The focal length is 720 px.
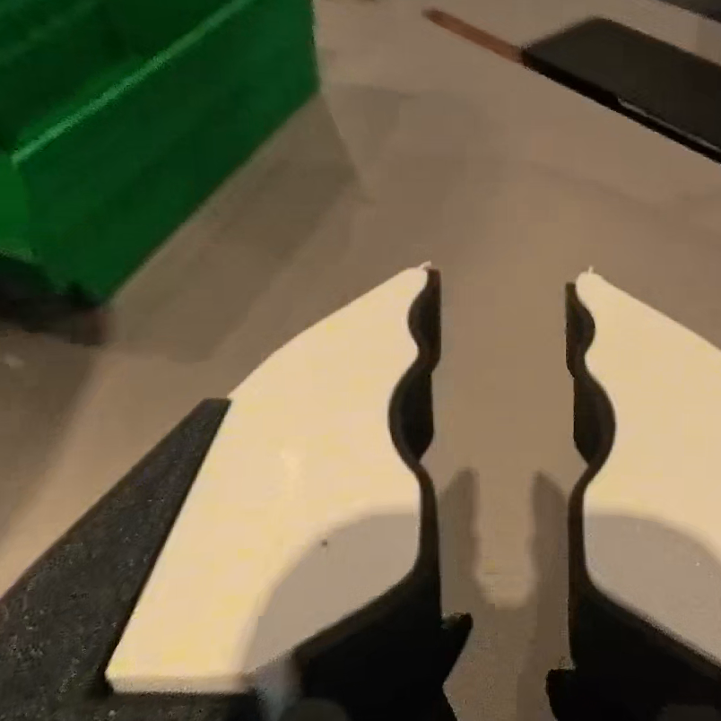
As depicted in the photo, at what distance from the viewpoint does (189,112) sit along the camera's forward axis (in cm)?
45.6

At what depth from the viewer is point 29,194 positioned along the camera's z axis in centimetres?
37.6

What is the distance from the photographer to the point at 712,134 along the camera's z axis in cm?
46.9

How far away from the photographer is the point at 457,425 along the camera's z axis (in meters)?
0.347

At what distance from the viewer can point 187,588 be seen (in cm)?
7.5

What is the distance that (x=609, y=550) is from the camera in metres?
0.070
